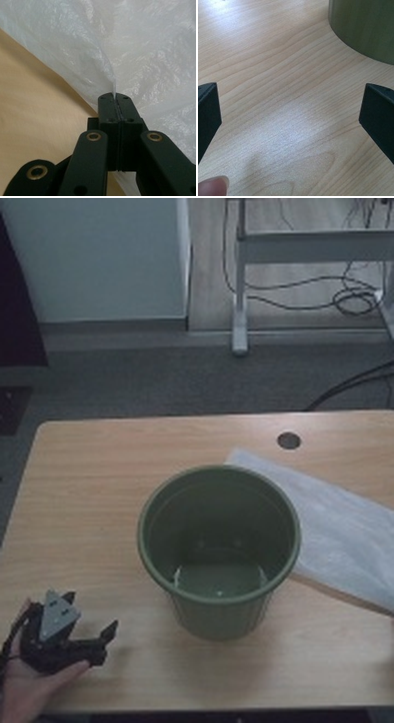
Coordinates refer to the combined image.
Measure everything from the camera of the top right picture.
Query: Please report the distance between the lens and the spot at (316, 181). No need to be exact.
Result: About 12 cm
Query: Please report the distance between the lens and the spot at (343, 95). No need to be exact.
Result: About 16 cm
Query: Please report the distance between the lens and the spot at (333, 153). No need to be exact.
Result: About 13 cm
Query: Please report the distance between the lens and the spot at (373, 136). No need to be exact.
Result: About 9 cm
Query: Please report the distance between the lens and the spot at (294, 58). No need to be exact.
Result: About 19 cm
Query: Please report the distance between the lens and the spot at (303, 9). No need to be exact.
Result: About 24 cm
